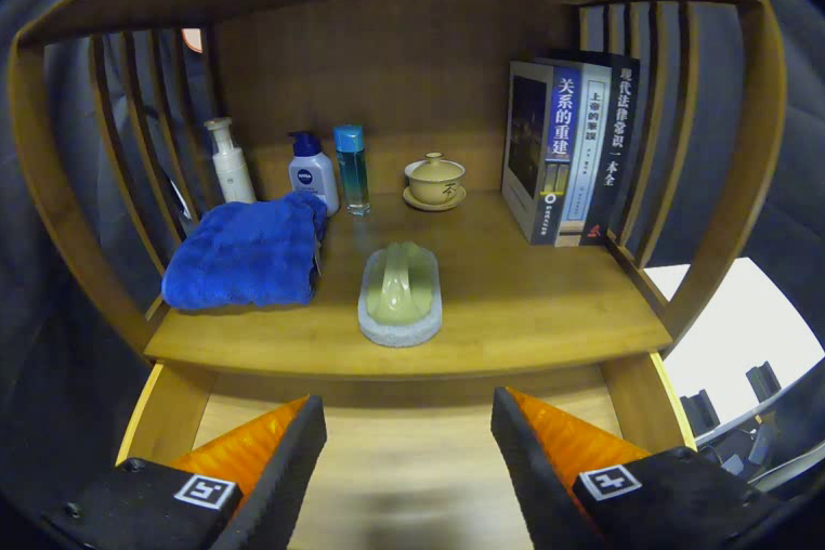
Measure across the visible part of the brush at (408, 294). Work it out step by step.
Physical span ≈ 6.8 cm
Edges: (359, 294), (441, 294)
Span in pixels = 441 − 359 = 82 px
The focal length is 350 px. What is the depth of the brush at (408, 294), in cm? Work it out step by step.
Depth = focal length × physical span / span in pixels = 350 × 6.8 / 82 = 29.0 cm
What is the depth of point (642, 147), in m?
0.278
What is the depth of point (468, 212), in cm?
46.3
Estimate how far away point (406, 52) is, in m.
0.379
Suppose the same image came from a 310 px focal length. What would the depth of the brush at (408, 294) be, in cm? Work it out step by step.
Depth = focal length × physical span / span in pixels = 310 × 6.8 / 82 = 25.7 cm
